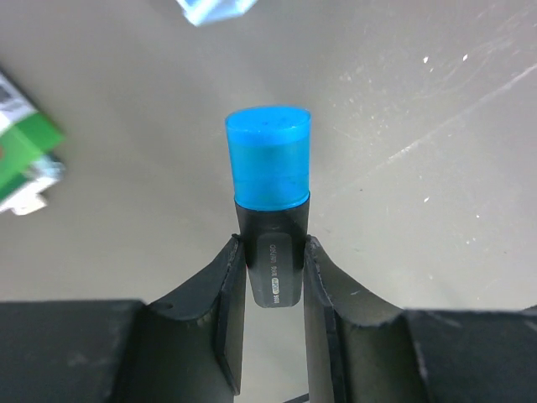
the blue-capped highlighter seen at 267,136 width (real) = 27 mm
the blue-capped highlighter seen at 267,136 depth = 100 mm
